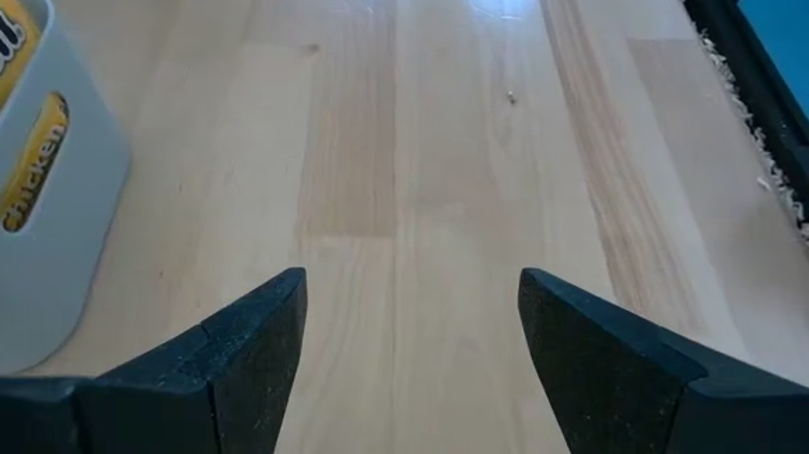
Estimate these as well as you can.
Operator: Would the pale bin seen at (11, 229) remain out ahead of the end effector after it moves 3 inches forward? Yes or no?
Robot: no
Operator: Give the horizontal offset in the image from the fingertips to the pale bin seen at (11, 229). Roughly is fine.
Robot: left 5 inches
